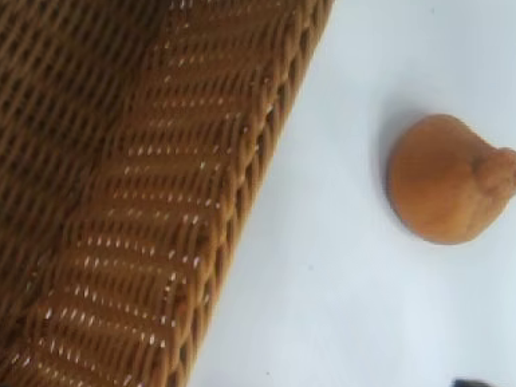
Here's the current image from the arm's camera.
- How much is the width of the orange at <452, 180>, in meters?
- 0.08 m
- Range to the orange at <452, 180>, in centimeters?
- 42 cm
